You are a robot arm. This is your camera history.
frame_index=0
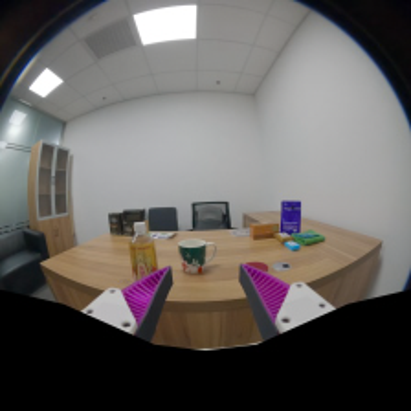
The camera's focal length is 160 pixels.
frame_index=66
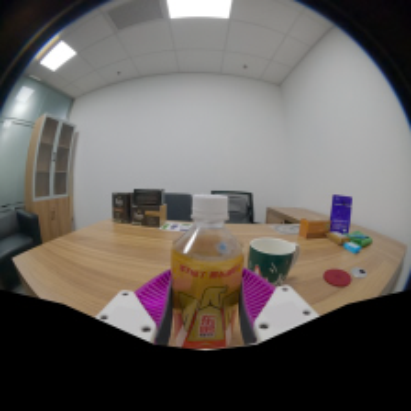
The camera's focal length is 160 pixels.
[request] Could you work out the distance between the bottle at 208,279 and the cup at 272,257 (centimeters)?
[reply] 16.7 centimeters
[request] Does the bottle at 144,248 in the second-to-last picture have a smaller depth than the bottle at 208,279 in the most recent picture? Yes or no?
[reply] no
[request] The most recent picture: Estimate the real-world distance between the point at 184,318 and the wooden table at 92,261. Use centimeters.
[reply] 33.7 centimeters
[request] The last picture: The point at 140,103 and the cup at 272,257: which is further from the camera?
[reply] the point at 140,103
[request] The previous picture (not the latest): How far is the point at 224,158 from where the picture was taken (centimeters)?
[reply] 209.7 centimeters
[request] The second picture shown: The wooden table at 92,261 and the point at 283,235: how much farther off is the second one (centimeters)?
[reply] 32.1 centimeters
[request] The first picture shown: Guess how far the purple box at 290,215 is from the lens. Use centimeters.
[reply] 79.9 centimeters
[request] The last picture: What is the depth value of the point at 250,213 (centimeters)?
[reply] 148.7 centimeters
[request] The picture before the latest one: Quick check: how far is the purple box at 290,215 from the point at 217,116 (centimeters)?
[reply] 184.7 centimeters
